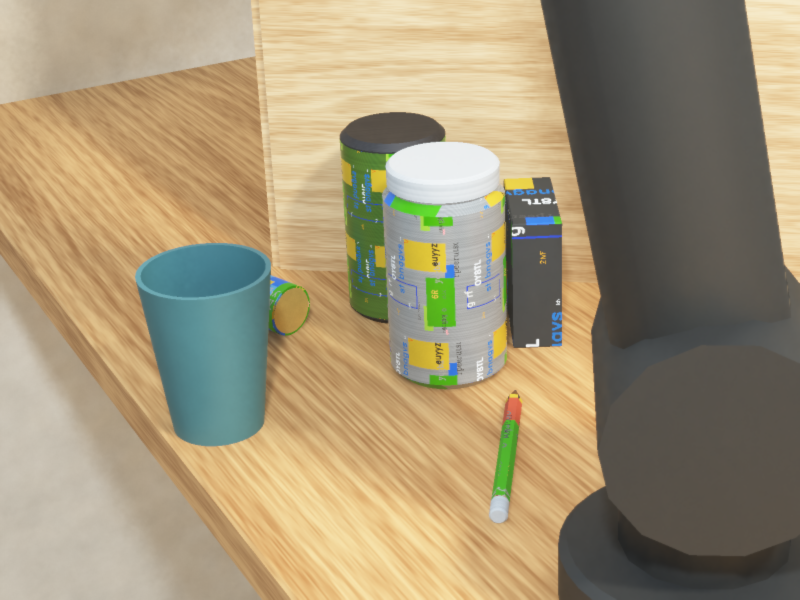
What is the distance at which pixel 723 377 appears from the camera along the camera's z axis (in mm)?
641

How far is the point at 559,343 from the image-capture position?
3.249 ft

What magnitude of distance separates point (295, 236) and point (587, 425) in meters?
0.29

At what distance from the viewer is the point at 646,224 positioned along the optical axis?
63.6 cm

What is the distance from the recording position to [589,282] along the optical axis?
42.21 inches

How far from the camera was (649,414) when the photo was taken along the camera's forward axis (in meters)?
0.65

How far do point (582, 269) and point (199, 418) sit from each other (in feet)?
1.00

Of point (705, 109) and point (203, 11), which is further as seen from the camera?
point (203, 11)

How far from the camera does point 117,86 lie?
1.49m

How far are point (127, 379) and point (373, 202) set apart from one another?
184 mm

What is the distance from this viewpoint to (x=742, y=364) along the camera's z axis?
0.64 meters

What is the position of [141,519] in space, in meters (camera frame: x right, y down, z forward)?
(-0.272, 0.231, 1.699)

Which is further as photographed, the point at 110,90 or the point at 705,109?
the point at 110,90

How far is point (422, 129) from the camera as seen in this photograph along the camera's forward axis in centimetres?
99.6

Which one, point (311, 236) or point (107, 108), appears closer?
point (311, 236)

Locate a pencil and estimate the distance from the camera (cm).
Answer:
[506,459], 85.9 cm

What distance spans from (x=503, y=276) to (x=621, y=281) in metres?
0.28

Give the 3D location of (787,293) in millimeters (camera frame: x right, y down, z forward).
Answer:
(161, -3, 669)

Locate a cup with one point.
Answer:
[210, 337]
